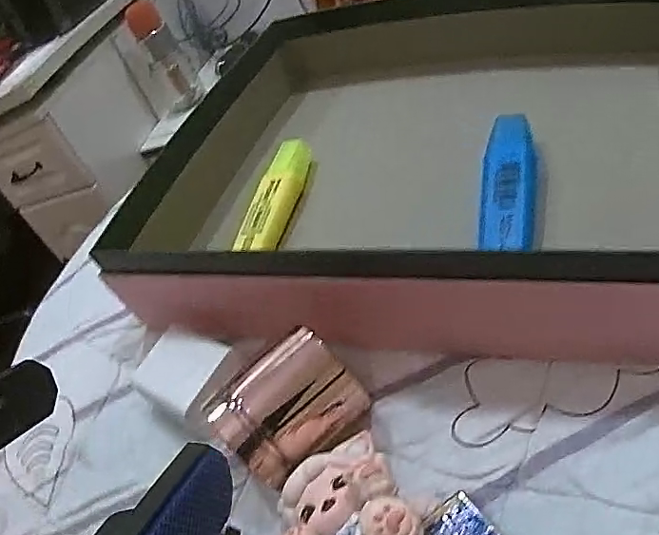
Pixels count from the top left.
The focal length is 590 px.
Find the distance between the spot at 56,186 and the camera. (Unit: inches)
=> 44.4in
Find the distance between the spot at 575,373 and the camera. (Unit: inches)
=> 8.0in
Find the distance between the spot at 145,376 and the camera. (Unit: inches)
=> 10.7in
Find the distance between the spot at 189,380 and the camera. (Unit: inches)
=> 10.1in
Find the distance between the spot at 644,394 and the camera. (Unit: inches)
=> 7.3in
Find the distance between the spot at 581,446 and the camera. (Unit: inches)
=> 7.2in
